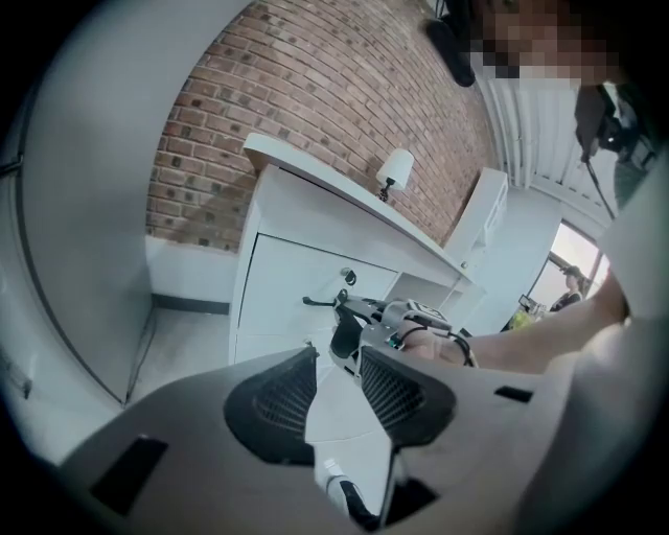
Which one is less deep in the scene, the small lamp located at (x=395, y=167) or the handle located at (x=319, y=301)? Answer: It's the handle.
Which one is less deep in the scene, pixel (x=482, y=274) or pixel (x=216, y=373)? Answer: It's pixel (x=216, y=373).
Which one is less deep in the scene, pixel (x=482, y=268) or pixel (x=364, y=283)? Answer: It's pixel (x=364, y=283).
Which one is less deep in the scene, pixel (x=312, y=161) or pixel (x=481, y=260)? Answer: It's pixel (x=312, y=161).
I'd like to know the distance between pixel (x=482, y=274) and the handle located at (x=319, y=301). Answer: Straight line: 2621mm.
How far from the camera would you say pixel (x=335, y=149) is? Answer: The depth is 615mm.
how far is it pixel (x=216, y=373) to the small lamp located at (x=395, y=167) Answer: 849mm or so.
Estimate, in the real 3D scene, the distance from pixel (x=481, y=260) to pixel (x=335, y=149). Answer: approx 2384mm
